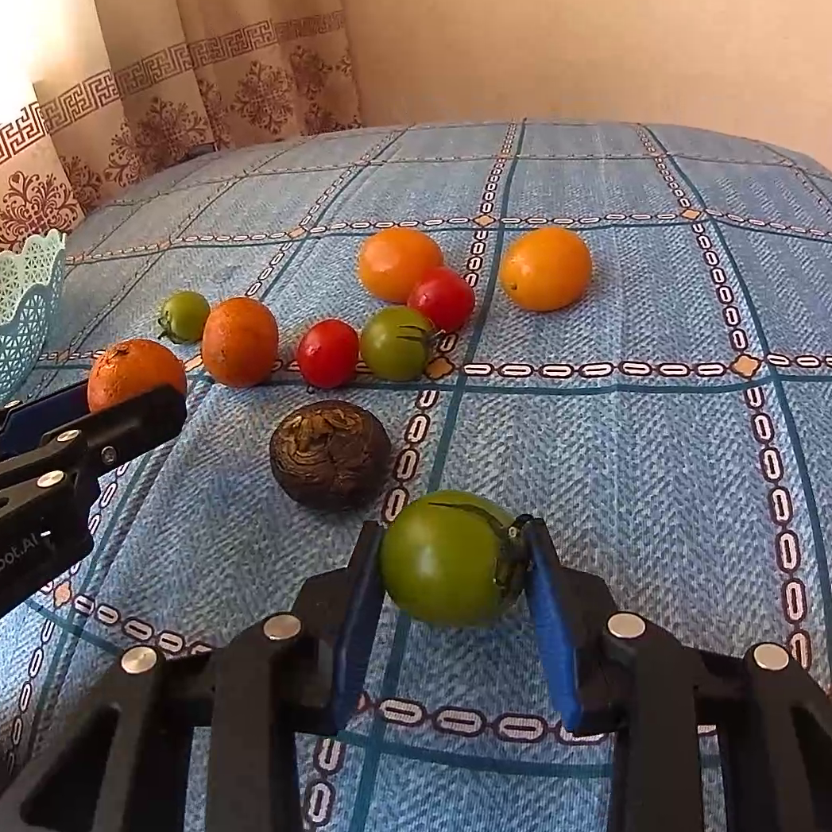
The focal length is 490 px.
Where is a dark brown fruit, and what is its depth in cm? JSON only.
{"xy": [328, 453], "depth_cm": 14.9}
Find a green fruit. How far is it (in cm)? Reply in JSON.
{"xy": [451, 564], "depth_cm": 9.8}
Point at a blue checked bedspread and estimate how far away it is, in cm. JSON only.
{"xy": [765, 427], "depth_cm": 15.2}
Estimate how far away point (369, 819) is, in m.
0.091
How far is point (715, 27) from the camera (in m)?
0.685
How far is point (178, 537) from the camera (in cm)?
15.7
